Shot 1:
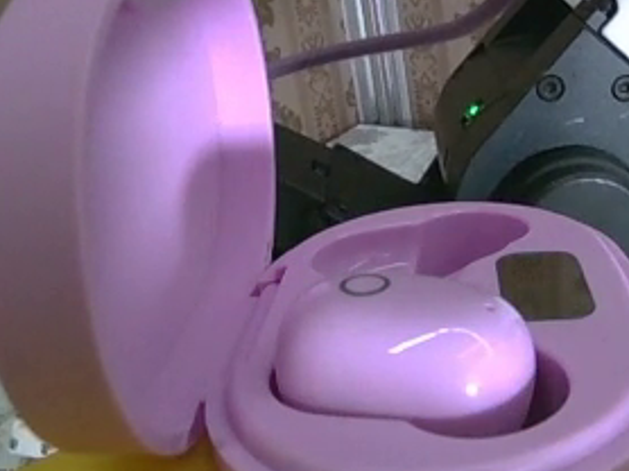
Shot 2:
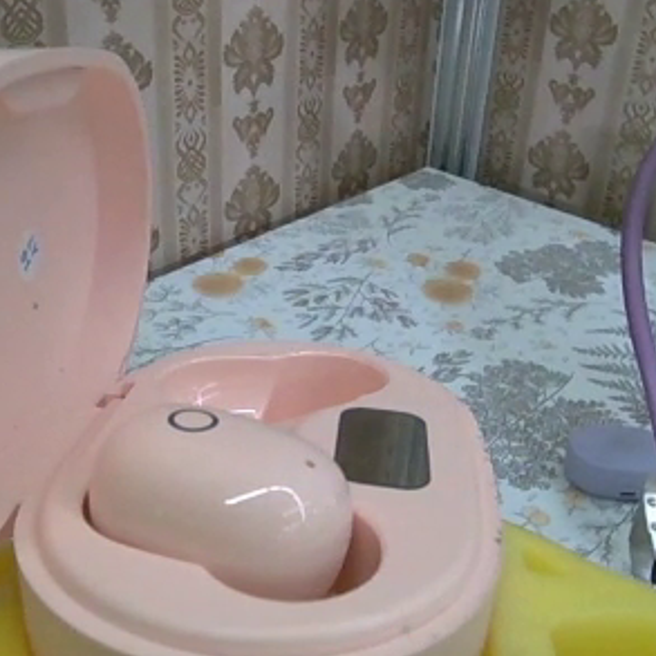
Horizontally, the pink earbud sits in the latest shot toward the left.
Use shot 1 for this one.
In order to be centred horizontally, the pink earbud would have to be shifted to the left.
